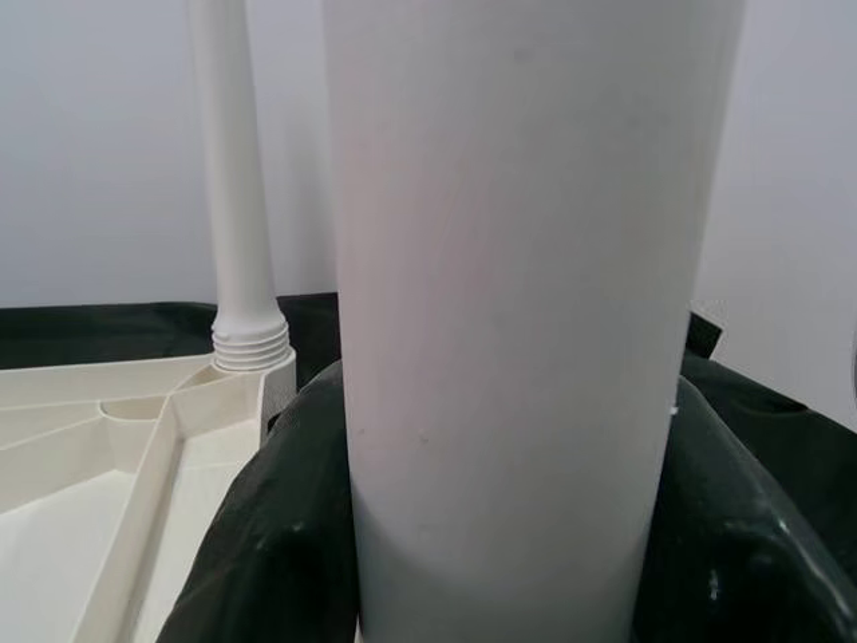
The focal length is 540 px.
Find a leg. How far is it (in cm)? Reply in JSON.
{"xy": [516, 267], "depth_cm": 5.1}
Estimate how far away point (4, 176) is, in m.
0.413
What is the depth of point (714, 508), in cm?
5.4
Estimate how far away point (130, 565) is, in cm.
23.2
